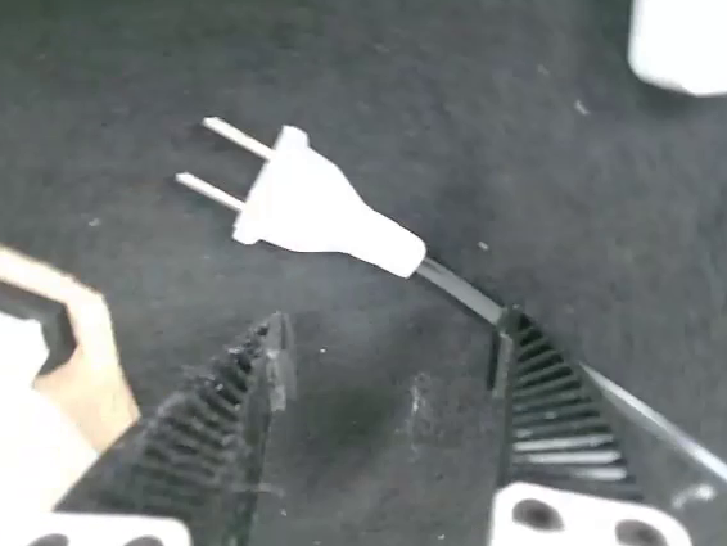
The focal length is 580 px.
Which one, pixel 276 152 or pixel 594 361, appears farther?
pixel 594 361

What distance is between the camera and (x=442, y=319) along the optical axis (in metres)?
0.146

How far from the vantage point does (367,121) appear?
0.400 feet

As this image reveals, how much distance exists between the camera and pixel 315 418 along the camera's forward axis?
0.155 metres

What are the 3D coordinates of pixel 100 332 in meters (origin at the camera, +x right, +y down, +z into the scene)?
(-0.061, 0.014, 0.135)

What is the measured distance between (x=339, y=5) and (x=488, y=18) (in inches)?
1.18

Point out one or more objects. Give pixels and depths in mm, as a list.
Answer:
- loose white two-prong plug (316, 206): 126 mm

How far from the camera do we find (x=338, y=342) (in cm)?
14.5

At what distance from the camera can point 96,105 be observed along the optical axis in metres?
0.113

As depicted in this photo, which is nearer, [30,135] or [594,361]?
[30,135]

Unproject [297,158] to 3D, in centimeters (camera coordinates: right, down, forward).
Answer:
(-1.4, -2.4, 12.2)

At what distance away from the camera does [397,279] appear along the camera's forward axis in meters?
0.140

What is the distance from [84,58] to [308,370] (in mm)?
86

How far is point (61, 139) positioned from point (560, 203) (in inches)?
4.30

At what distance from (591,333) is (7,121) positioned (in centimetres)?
14.3

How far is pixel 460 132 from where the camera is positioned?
0.126 metres

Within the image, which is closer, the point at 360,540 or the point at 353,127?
the point at 353,127

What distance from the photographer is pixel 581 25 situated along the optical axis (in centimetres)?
11.9
